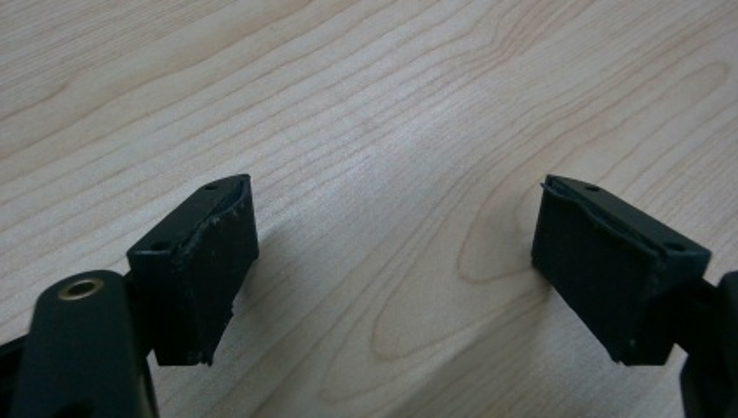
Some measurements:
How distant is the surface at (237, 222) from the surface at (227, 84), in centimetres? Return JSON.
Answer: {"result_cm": 6.8}
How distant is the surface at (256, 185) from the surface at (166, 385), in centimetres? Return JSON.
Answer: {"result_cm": 5.5}
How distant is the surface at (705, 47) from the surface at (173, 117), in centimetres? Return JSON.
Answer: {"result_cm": 18.6}
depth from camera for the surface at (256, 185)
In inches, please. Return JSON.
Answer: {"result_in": 4.3}
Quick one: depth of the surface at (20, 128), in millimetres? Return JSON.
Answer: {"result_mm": 118}
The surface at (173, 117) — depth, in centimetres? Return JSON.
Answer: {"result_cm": 12.0}
